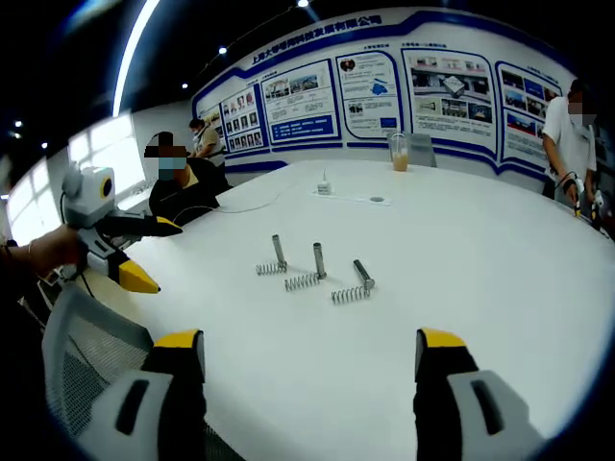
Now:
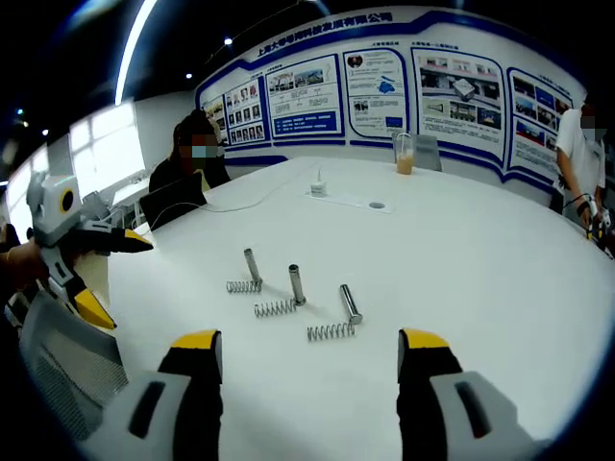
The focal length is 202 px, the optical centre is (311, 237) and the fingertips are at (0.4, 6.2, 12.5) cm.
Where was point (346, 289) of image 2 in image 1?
[358, 263]
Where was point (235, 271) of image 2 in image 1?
[261, 258]
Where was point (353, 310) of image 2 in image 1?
[366, 278]
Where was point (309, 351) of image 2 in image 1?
[332, 313]
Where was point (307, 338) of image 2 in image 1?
[331, 301]
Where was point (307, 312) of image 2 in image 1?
[329, 283]
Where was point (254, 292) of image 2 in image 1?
[280, 272]
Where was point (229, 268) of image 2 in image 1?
[254, 256]
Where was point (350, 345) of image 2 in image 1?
[366, 306]
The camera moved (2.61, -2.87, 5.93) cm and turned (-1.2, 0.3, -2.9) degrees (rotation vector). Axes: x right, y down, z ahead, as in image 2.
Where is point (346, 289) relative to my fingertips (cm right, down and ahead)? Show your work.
Match in image 1: (358, 263)
Lens distortion: small
Corrected for the turn = (358, 263) rotated by (1.2, -0.3, 2.9) degrees = (356, 261)
Parallax in y = 261 - 289 = -28 px
Pixels from centre = 261 - 237 = 24 px
Depth = (focal length · move down - pixels from centre · move ahead) / parallax = (202 · (-2.87) - 24 · 5.93) / (-28) = (-579.74 - 142.32) / (-28) = -722.06 / (-28) = 25.8 cm
Right of the camera ≈ 4.7 cm
Down from the camera ≈ 6.8 cm
From the fingertips = (right, down, depth) - fingertips = (4.7, 6.8, 25.8) - (0.4, 6.2, 12.5) = (4.3, 0.6, 13.3) cm
Between the fingers? no
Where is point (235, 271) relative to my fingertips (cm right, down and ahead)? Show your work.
Match in image 1: (261, 258)
Lens distortion: too large to triangulate
Depth ≈ 31.5 cm
Right of the camera ≈ -12.4 cm
Down from the camera ≈ 5.6 cm
From the fingertips = (right, down, depth) - fingertips = (-12.4, 5.6, 31.5) - (0.4, 6.2, 12.5) = (-12.8, -0.6, 19.0) cm
Between the fingers? no
